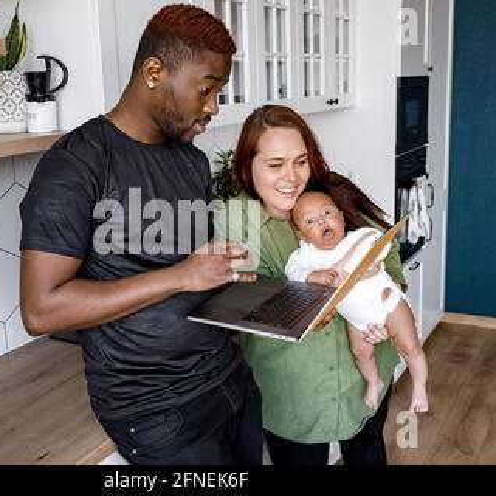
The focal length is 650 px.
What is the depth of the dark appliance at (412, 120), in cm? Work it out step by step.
Edge pixels: (412, 76), (410, 150)
Actual size ≈ 35.4 cm
Apparent size = √((412 - 410)² + (150 - 76)²) = 74 px
Depth = focal length · actual size / apparent size = 650 · 35.4 / 74 = 310.9 cm
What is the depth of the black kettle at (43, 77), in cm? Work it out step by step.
Edge pixels: (44, 54), (44, 101)
Actual size ≈ 11.0 cm
Apparent size = 101 - 54 = 47 px
Depth = focal length · actual size / apparent size = 650 · 11.0 / 47 = 152.1 cm
